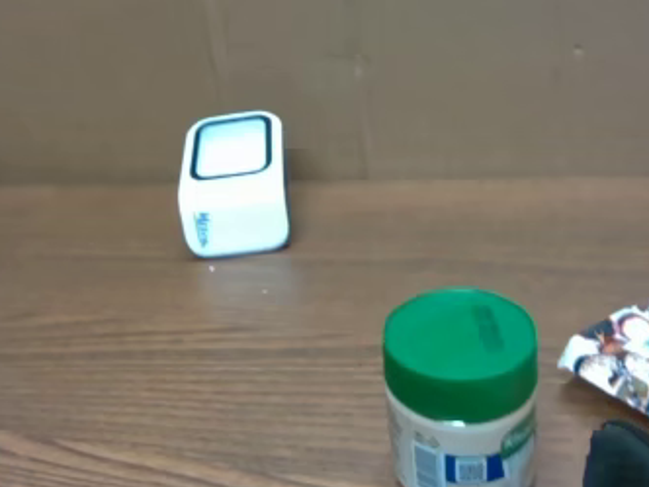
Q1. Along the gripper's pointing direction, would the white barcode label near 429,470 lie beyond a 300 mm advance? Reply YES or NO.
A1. NO

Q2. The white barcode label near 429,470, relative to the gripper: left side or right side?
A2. right

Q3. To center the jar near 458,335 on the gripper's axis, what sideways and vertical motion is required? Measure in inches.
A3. 2.9 in to the right, then 3.5 in down

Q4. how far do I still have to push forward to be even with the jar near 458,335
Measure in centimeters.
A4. roughly 15.5 cm

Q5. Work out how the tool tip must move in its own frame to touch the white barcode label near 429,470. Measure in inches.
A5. 2.4 in to the right, then 5.6 in down, then 5.2 in forward

